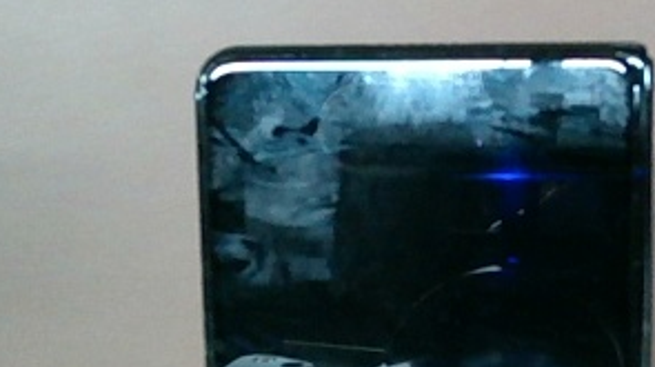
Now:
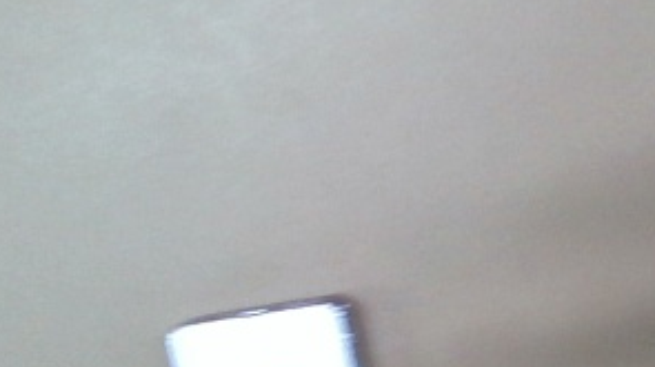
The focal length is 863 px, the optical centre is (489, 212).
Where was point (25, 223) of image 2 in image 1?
out of view
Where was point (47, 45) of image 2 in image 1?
out of view
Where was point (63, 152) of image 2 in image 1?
out of view
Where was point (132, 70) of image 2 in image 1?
out of view
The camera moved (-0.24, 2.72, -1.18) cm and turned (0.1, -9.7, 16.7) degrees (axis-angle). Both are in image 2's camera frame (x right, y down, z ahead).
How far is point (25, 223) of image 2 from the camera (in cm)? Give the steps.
In image 1: out of view, so can't triangulate
Depth by eye ≈ 36.6 cm
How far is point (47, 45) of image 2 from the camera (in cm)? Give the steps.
In image 1: out of view, so can't triangulate
Depth by eye ≈ 35.5 cm
